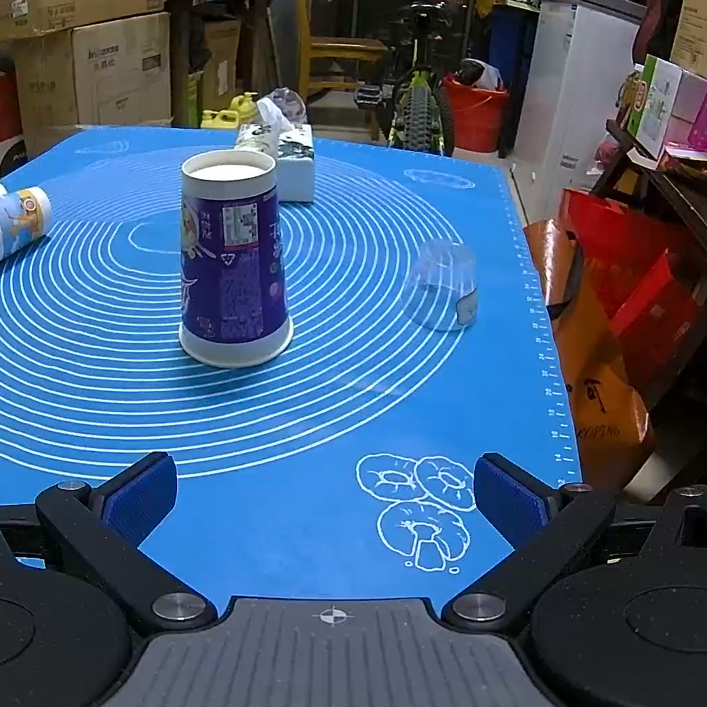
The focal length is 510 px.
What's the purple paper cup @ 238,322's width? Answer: 6.0 cm
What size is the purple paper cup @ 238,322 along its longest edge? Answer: 13.5 cm
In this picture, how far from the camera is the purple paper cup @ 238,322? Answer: 30.8 cm
